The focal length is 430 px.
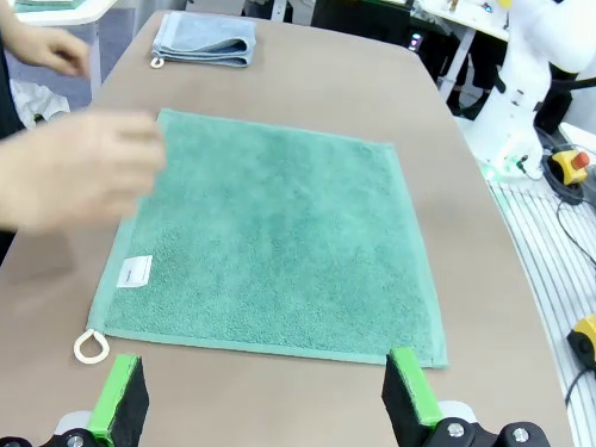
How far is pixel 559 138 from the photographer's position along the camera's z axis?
3.704 ft

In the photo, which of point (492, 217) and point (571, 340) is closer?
point (492, 217)

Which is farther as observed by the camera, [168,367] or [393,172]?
[393,172]

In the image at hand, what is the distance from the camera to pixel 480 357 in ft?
1.329

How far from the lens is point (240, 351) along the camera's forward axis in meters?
0.359

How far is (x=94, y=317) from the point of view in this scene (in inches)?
13.61

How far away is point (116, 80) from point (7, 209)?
0.431 m

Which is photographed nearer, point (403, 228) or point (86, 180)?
point (86, 180)

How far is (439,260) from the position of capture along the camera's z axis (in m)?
0.487

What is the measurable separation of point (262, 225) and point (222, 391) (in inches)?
7.51

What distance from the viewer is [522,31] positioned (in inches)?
29.10

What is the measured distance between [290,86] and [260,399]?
1.695 ft

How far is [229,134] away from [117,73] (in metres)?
0.247

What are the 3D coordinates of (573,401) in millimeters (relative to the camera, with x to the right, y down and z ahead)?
(444, 271, 547)

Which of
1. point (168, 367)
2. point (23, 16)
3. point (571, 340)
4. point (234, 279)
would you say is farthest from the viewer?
point (23, 16)

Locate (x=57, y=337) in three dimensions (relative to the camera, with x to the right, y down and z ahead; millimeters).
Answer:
(-207, 98, 324)

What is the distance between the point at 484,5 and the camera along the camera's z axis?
205.5 centimetres

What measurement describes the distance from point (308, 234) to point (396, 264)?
0.103 metres

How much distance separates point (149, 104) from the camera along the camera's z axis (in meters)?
0.583

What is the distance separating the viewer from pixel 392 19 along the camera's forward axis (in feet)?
5.813

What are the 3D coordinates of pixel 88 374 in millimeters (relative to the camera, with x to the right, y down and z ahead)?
(-170, 123, 310)

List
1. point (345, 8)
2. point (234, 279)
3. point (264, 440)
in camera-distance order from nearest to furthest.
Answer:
point (264, 440)
point (234, 279)
point (345, 8)

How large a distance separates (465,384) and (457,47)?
6.668 ft
